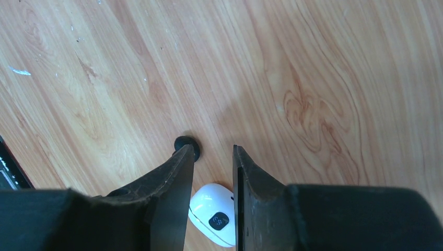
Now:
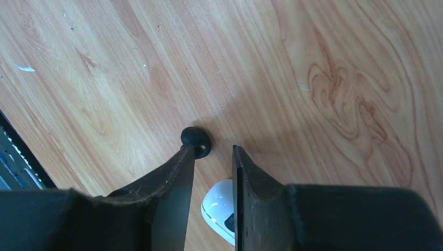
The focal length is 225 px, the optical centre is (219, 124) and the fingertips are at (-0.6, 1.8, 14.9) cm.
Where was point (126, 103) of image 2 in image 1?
[123, 111]
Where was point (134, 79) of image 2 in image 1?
[133, 91]
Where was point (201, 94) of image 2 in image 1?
[194, 108]
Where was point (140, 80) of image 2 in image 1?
[139, 92]
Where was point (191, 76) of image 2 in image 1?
[187, 92]
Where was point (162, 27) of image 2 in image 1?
[164, 49]
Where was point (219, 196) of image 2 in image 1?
[205, 198]
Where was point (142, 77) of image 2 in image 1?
[142, 90]
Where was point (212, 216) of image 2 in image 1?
[198, 216]
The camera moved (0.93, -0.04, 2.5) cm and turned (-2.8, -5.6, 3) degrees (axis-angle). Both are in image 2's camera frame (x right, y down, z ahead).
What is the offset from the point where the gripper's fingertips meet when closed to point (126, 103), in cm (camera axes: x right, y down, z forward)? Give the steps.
Same point in image 1: (123, 111)
Lens distortion: small
Corrected for the turn = (123, 111) rotated by (2.8, 5.6, -3) degrees = (147, 105)
Parallax in x = 147 - 126 = 21 px
Pixels from centre = 147 - 219 = -72 px
Depth = (focal length × move right - pixels from centre × move ahead) / parallax = (225 × 0.93 - (-72) × 2.5) / 21 = (209.25 - (-180)) / 21 = 389.25 / 21 = 18.5 cm
Right of the camera = (x - centre x) × depth / focal length = (126 - 219) × 18.5 / 225 = -7.6 cm
Down from the camera = (y - centre y) × depth / focal length = (103 - 124) × 18.5 / 225 = -1.7 cm
From the fingertips = (right, down, depth) - fingertips = (-7.6, -1.7, 18.5) - (-0.6, 1.8, 14.9) = (-7.0, -3.5, 3.6) cm
If I closed now, would that point be between the fingertips? no
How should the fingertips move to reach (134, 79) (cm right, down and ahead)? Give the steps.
Same point in image 1: (133, 91)
Lens distortion: small
Corrected for the turn = (133, 91) rotated by (2.8, 5.6, -3) degrees = (155, 85)
Parallax in x = 155 - 134 = 21 px
Pixels from centre = 155 - 219 = -64 px
Depth = (focal length × move right - pixels from centre × move ahead) / parallax = (225 × 0.93 - (-64) × 2.5) / 21 = (209.25 - (-160)) / 21 = 369.25 / 21 = 17.6 cm
Right of the camera = (x - centre x) × depth / focal length = (134 - 219) × 17.6 / 225 = -6.6 cm
Down from the camera = (y - centre y) × depth / focal length = (79 - 124) × 17.6 / 225 = -3.5 cm
From the fingertips = (right, down, depth) - fingertips = (-6.6, -3.5, 17.6) - (-0.6, 1.8, 14.9) = (-6.0, -5.3, 2.7) cm
If I closed now, would that point be between the fingertips? no
